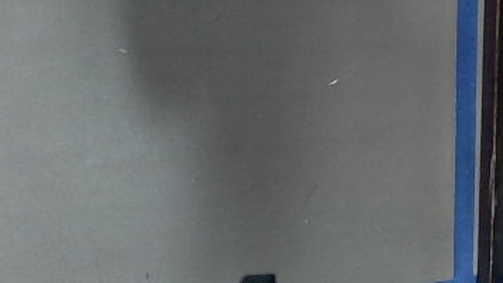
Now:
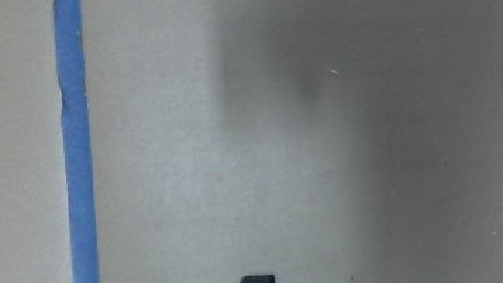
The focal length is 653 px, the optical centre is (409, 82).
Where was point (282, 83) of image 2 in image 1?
[58, 63]
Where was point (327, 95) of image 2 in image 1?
[113, 75]
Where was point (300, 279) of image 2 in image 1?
[87, 280]
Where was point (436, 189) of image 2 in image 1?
[241, 176]
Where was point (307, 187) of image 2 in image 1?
[92, 179]
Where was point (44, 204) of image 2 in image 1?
out of view
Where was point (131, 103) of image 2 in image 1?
out of view
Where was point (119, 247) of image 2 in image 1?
out of view
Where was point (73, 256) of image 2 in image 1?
out of view
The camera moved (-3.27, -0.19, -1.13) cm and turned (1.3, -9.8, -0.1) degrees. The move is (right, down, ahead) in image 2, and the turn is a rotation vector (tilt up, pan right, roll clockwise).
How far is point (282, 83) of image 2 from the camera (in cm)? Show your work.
Match in image 1: (58, 63)
Lens distortion: small
Without the rotation = (58, 63) rotated by (-1.3, 9.8, 0.1) degrees = (191, 78)
Parallax in x = 191 − 282 = -91 px
Pixels from centre = 191 − 409 = -218 px
Depth = (focal length × move right − pixels from centre × move ahead) / parallax = (653 × (-3.27) − (-218) × (-1.13)) / (-91) = (-2135.31 − 246.34) / (-91) = -2381.65 / (-91) = 26.2 cm
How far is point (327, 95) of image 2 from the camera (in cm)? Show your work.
Match in image 1: (113, 75)
Lens distortion: small
Without the rotation = (113, 75) rotated by (-1.3, 9.8, 0.1) degrees = (239, 89)
Parallax in x = 239 − 327 = -88 px
Pixels from centre = 239 − 409 = -170 px
Depth = (focal length × move right − pixels from centre × move ahead) / parallax = (653 × (-3.27) − (-170) × (-1.13)) / (-88) = (-2135.31 − 192.1) / (-88) = -2327.41 / (-88) = 26.4 cm
